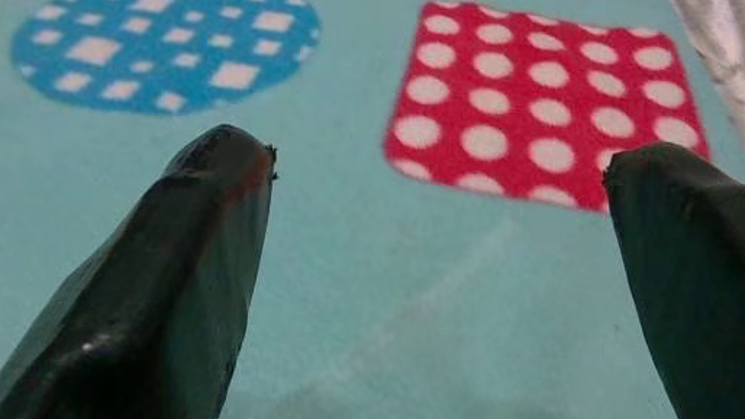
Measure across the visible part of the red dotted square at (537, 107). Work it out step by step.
Actual size ≈ 13.8 cm
Endpoints: (402, 86), (703, 133)
Size in pixels = √((703 − 402)² + (133 − 86)²) = 305 px
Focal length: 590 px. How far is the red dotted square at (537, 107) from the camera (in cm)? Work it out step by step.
Distance = focal length × actual size ÷ size in pixels = 590 × 13.8 ÷ 305 = 26.7 cm
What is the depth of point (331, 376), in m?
0.158
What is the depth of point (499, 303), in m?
0.182
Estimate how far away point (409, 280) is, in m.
0.187
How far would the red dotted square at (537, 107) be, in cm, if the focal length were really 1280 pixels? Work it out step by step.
Distance = focal length × actual size ÷ size in pixels = 1280 × 13.8 ÷ 305 = 57.9 cm
